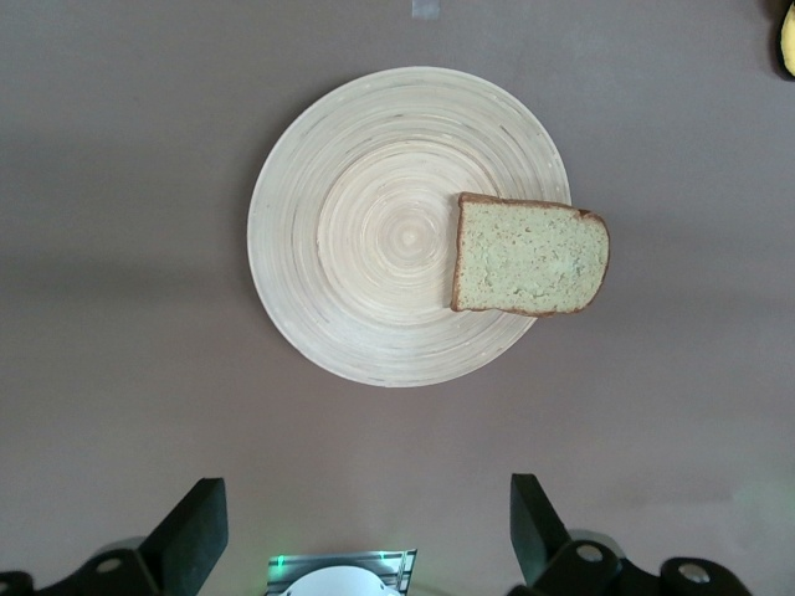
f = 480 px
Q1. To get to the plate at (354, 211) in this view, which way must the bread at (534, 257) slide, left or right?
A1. left

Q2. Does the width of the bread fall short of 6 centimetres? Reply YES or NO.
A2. NO

